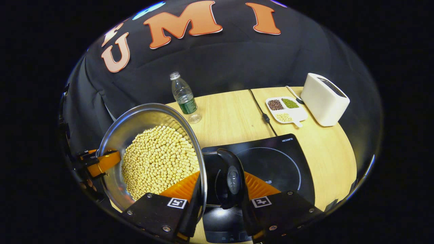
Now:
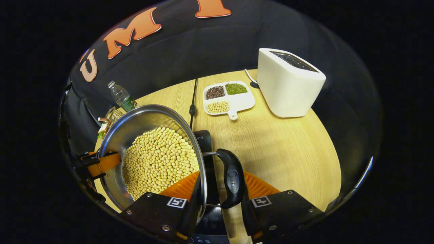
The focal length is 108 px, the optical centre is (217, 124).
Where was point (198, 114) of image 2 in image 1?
[268, 121]
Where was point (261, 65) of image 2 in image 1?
[308, 87]
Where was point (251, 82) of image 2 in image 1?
[296, 98]
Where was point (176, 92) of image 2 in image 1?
[233, 99]
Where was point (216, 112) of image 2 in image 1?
[283, 121]
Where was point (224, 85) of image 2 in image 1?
[280, 99]
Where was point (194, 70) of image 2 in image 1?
[244, 81]
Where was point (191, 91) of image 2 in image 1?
[251, 101]
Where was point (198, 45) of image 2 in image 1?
[253, 59]
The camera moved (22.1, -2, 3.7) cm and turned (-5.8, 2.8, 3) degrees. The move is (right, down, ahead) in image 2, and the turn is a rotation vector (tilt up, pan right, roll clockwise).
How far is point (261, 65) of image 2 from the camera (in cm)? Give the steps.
Same point in image 1: (308, 87)
Lens distortion: too large to triangulate
Depth by eye ~ 26.6 cm
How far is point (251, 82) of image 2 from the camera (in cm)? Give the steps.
Same point in image 1: (296, 98)
Lens distortion: too large to triangulate
Depth by eye ~ 37.1 cm
